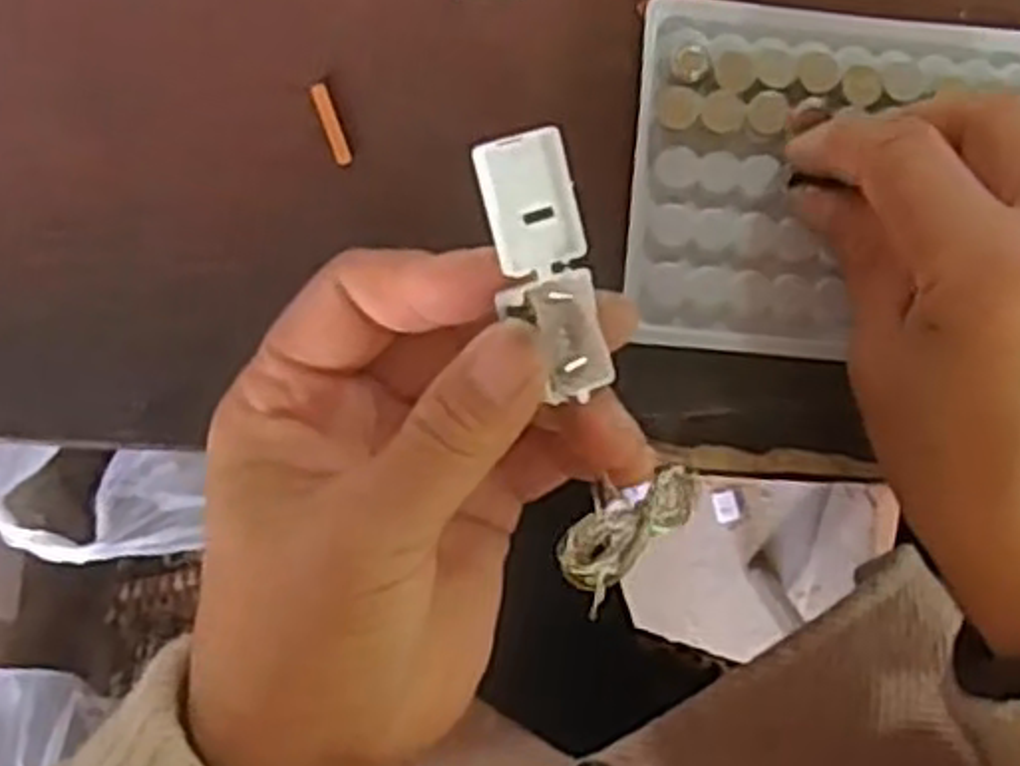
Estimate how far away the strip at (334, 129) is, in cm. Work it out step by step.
Endpoints: (316, 81), (347, 167)
Real size ≈ 2.5 cm
Size in pixels = √((347 − 316)² + (167 − 81)²) = 91 px
Focal length ≈ 1180 px
Depth = focal length × real size / size in pixels = 1180 × 2.5 / 91 = 32.4 cm
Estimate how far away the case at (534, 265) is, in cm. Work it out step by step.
Endpoints: (510, 135), (569, 402)
Real size ≈ 5.8 cm
Size in pixels = √((569 − 510)² + (402 − 135)²) = 273 px
Depth = focal length × real size / size in pixels = 1180 × 5.8 / 273 = 25.1 cm
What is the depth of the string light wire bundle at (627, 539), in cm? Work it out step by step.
Endpoints: (681, 466), (566, 582)
Real size ≈ 3.7 cm
Size in pixels = √((681 − 566)² + (582 − 466)²) = 163 px
Depth = focal length × real size / size in pixels = 1180 × 3.7 / 163 = 26.8 cm
